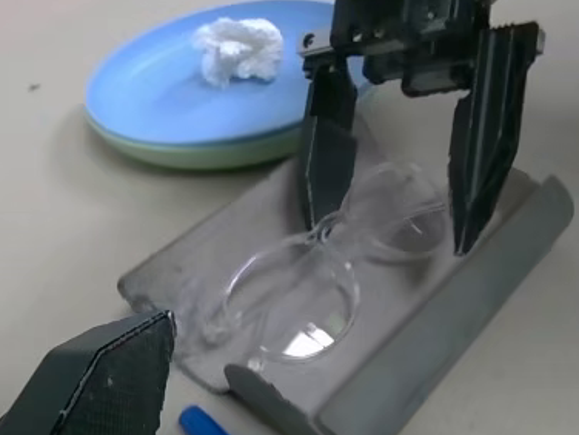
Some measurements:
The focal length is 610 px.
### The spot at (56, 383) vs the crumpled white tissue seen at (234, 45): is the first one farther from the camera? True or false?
False

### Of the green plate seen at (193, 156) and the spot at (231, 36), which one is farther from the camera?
spot at (231, 36)

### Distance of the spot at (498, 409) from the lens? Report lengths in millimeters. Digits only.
206

